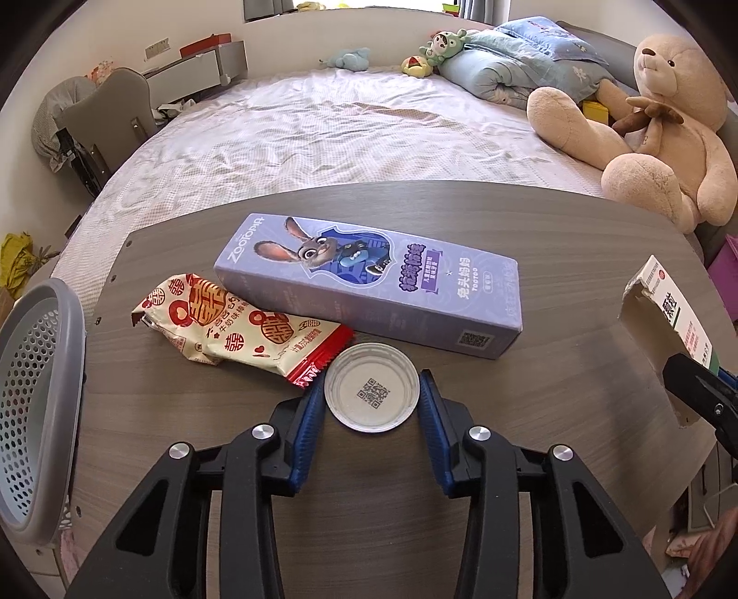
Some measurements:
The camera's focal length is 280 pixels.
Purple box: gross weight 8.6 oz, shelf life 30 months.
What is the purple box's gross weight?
The purple box's gross weight is 8.6 oz.
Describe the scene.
A gripper holds a round white lid with a QR code above a grey-brown wood-grain table. A purple box with a cartoon rabbit and a red-and-cream snack packet lie nearby, with another small carton at the right. Behind the table is a bed with a large teddy bear, bedding and soft toys.
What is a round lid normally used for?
It is used to close a container and protect what's inside.
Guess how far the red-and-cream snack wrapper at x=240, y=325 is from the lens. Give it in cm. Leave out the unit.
12.2
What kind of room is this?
A bedroom
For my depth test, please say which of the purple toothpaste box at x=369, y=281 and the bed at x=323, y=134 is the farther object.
bed
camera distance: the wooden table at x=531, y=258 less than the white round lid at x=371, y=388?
no
